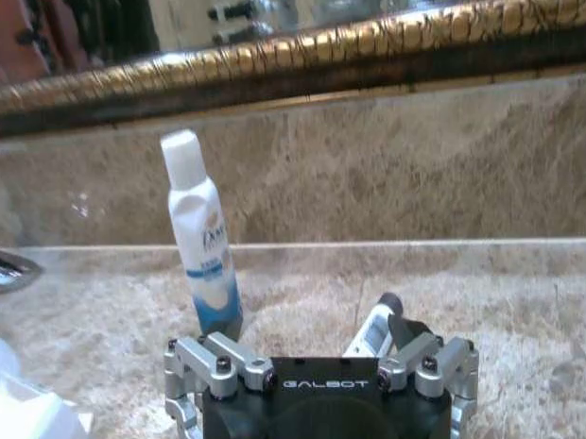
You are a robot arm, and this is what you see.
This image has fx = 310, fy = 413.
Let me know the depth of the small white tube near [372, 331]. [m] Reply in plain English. It's about 0.230 meters away.
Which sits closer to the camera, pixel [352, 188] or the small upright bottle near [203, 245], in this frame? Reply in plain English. The small upright bottle near [203, 245] is closer.
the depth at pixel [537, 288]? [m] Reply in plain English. Approximately 0.264 meters.
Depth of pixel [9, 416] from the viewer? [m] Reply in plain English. 0.193 meters from the camera.
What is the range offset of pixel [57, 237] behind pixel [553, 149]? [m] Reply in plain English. Pixel [57, 237] is 0.179 meters farther back.
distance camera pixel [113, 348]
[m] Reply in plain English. Approximately 0.290 meters.
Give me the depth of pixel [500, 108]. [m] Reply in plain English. Pixel [500, 108] sits about 0.282 meters away.
